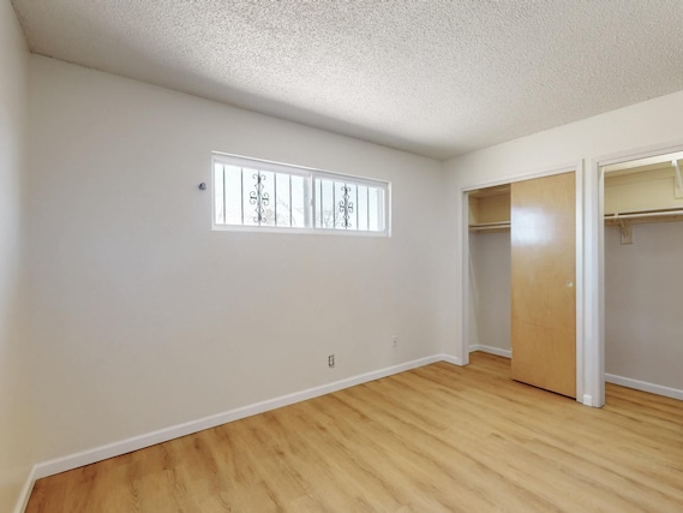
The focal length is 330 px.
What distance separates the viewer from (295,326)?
2.93 meters

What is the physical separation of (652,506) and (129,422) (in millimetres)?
3031

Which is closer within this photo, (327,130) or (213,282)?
(213,282)

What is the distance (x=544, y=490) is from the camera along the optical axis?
5.99ft

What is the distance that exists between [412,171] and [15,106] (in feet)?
11.1

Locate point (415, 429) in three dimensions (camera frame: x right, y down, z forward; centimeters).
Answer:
(56, 130, 249)

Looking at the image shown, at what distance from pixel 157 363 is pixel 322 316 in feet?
4.58

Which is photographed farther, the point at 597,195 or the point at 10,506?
the point at 597,195

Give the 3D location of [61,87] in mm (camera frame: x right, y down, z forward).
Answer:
(-1714, -1035, 1954)

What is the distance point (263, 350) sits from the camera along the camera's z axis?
2738 mm

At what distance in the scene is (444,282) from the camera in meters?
4.15

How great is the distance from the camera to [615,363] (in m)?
3.44

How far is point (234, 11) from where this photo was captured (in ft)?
5.29

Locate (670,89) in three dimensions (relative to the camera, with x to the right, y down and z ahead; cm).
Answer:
(239, -121, 245)

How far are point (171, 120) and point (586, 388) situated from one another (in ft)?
13.2

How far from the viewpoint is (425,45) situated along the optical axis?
6.22ft

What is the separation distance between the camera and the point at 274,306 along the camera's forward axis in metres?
2.80

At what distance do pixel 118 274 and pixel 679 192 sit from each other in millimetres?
4704

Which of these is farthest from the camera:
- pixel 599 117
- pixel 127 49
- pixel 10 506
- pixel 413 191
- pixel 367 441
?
pixel 413 191

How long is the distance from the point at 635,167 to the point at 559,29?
2.17m

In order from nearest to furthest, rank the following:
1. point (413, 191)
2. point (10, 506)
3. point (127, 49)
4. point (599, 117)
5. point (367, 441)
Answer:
1. point (10, 506)
2. point (127, 49)
3. point (367, 441)
4. point (599, 117)
5. point (413, 191)

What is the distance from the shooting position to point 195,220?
241cm
